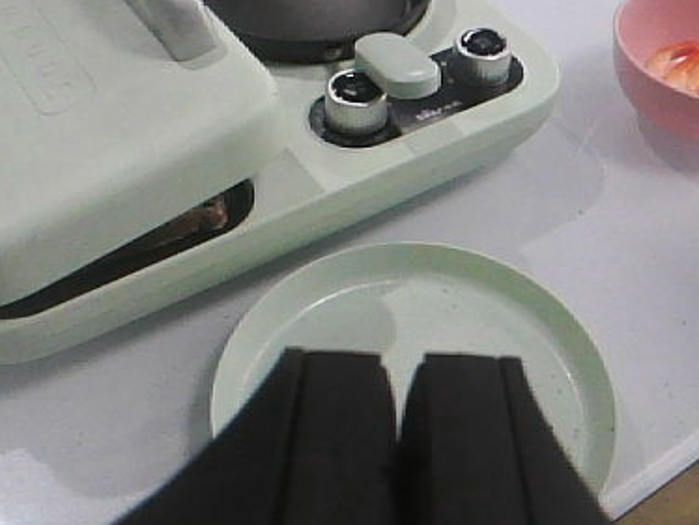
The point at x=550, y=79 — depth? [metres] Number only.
0.52
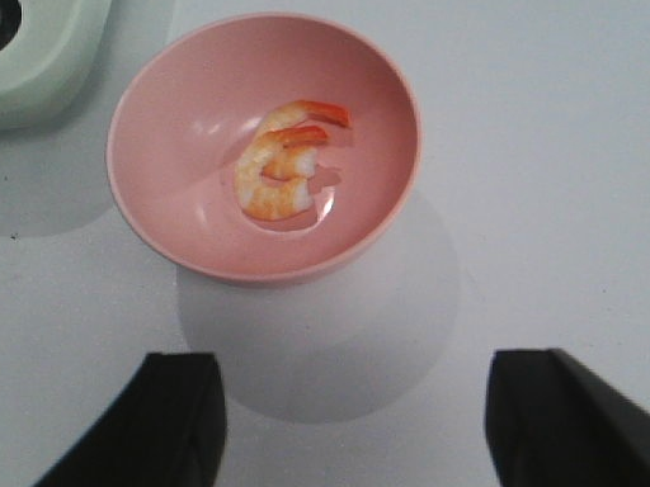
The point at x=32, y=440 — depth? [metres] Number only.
0.28
